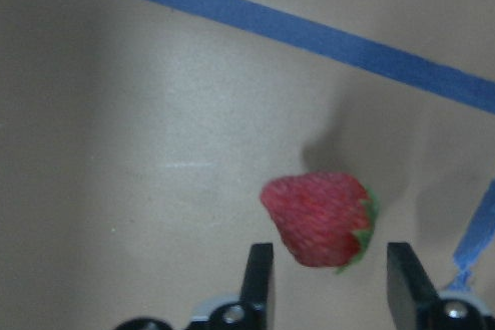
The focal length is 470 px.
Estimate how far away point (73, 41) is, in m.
0.167
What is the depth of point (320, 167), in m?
0.164
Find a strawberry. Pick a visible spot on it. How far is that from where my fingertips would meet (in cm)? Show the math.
Where the fingertips would meet: pixel (330, 271), depth ≈ 16.0 cm
Strawberry: pixel (320, 219), depth ≈ 14.3 cm
Ahead = object depth − fingertip depth = 14.3 − 16.0 = -1.7 cm
Right of the fingertips ≈ -0.5 cm
Down from the fingertips ≈ -2.2 cm
Total distance = √(ahead² + right² + down²) = √((-1.7)² + (-0.5)² + (-2.2)²) = 2.8 cm
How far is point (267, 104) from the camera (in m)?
0.161
